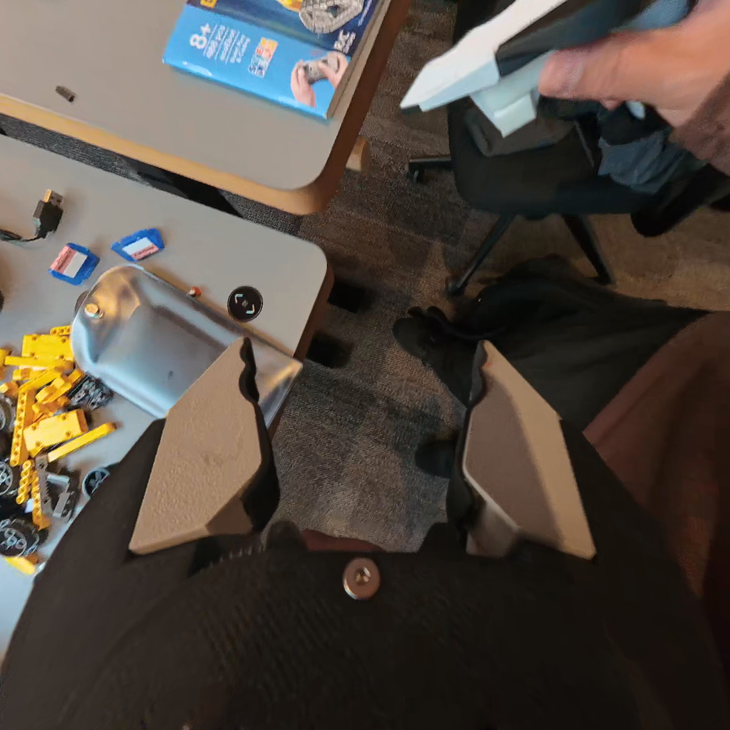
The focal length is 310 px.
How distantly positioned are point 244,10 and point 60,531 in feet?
1.52

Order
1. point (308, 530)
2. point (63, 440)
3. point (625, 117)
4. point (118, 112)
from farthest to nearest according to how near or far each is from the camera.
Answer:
1. point (63, 440)
2. point (118, 112)
3. point (625, 117)
4. point (308, 530)

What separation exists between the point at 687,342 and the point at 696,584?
0.507ft

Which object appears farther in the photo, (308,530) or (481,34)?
(481,34)

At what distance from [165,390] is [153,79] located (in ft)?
0.79

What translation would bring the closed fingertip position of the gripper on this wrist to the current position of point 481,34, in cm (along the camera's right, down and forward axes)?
(5.9, -15.2, 0.3)

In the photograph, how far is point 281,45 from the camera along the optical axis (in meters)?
0.20

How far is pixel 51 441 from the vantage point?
0.29 meters

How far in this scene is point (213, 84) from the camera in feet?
0.70

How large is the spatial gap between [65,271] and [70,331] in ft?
0.20

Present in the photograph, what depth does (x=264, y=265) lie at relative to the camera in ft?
0.95

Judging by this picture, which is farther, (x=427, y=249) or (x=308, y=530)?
(x=427, y=249)

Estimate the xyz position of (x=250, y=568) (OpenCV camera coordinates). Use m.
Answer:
(-0.019, 0.034, 0.051)

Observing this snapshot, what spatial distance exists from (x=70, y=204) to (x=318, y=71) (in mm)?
297

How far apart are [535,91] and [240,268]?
0.831 feet

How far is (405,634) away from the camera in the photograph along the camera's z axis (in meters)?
0.04

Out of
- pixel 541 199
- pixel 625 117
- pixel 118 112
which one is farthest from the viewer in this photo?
pixel 541 199

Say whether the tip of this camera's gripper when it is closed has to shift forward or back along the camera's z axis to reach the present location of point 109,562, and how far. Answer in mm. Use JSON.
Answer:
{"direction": "back", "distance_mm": 97}

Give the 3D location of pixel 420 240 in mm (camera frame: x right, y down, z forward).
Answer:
(173, -391, 960)

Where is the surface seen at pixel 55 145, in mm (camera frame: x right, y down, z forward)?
(-1073, -763, 1063)

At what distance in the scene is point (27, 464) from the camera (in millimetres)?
292

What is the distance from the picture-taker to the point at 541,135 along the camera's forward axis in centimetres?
46.6

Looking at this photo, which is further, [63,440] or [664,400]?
[63,440]

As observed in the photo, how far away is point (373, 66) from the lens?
8.55 inches

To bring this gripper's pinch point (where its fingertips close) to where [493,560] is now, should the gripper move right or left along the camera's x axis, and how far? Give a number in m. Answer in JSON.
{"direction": "right", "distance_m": 0.022}

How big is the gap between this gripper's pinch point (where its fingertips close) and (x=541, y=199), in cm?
50.0

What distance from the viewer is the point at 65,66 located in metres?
0.23
